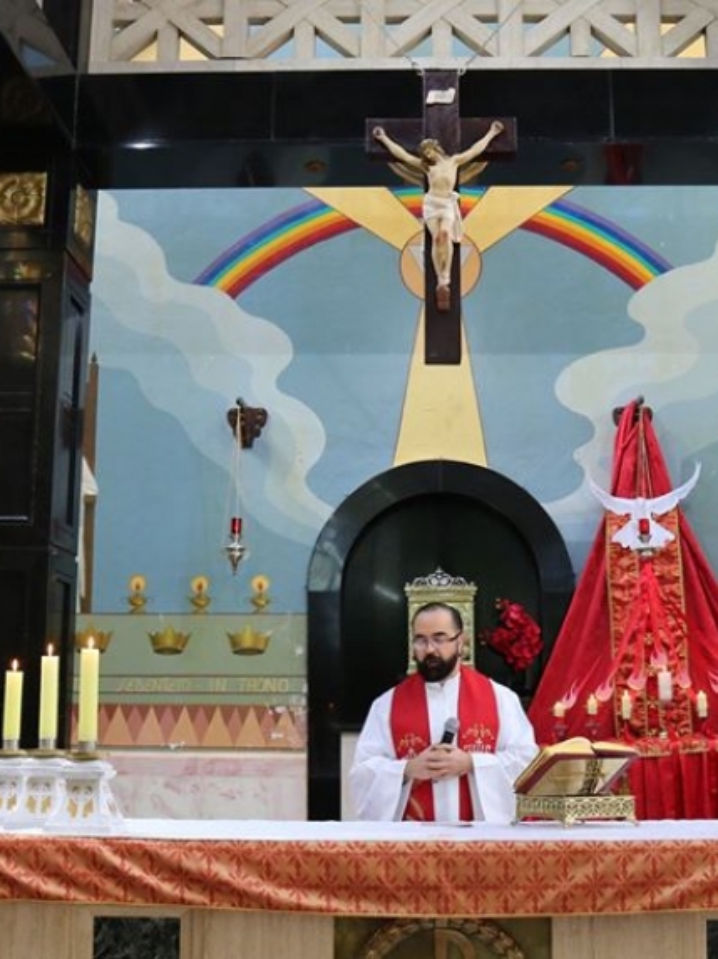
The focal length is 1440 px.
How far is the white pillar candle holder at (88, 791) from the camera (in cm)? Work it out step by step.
Endpoints: (46, 822), (122, 822)
Actual size ≈ 24.7 cm
Size in pixels = 122 - 46 = 76 px
Depth = focal length × actual size / size in pixels = 1440 × 24.7 / 76 = 468.0 cm
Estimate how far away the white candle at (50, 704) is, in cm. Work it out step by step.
Endpoints: (50, 645), (47, 751)
Actual size ≈ 35.0 cm
Size in pixels = √((50 - 47)² + (751 - 645)²) = 106 px
Depth = focal length × actual size / size in pixels = 1440 × 35.0 / 106 = 475.5 cm
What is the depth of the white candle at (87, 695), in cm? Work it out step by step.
Endpoints: (90, 638), (86, 752)
Actual size ≈ 36.9 cm
Size in pixels = √((90 - 86)² + (752 - 638)²) = 114 px
Depth = focal length × actual size / size in pixels = 1440 × 36.9 / 114 = 466.1 cm
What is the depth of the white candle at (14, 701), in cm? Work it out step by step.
Endpoints: (15, 660), (10, 752)
Actual size ≈ 30.7 cm
Size in pixels = √((15 - 10)² + (752 - 660)²) = 92 px
Depth = focal length × actual size / size in pixels = 1440 × 30.7 / 92 = 480.5 cm
